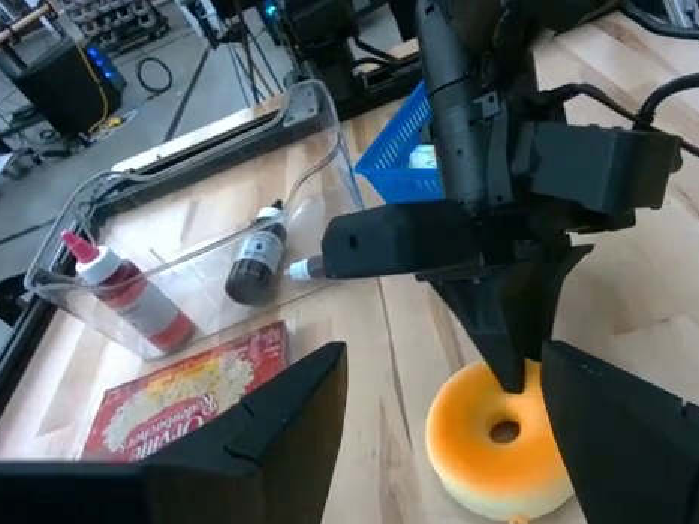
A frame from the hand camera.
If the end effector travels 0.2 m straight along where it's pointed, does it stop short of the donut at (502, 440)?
no

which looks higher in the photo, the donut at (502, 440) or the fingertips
the fingertips

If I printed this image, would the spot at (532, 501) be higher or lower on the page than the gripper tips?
lower

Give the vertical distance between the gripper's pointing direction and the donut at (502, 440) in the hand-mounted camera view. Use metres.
0.103 m down

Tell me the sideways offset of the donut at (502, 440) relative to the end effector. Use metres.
0.039 m right

